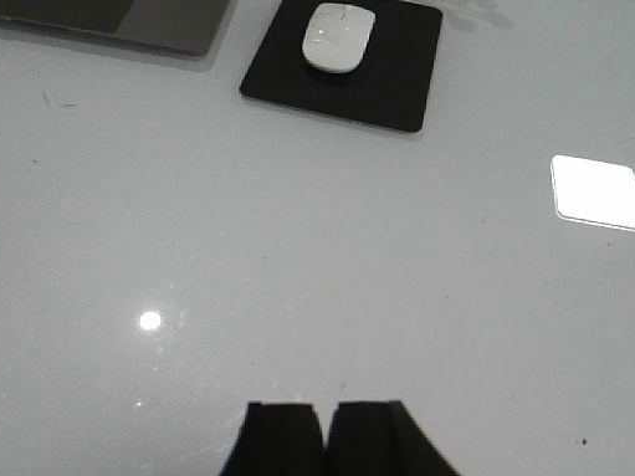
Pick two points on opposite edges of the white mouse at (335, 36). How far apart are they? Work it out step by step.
Real size ≈ 5.8 cm
Edge pixels: (306, 28), (366, 46)
Size in the image = sqrt((366 - 306)^2 + (46 - 28)^2) = 63 px
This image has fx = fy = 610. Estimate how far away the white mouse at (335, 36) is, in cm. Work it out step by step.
Distance from the camera = focal length * real size / size in the image = 610 * 5.8 / 63 = 56.2 cm
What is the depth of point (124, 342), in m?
0.386
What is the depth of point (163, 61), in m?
0.557
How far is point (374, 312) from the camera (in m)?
0.417
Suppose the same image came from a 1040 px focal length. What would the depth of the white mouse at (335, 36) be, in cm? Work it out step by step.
Distance from the camera = focal length * real size / size in the image = 1040 * 5.8 / 63 = 95.7 cm
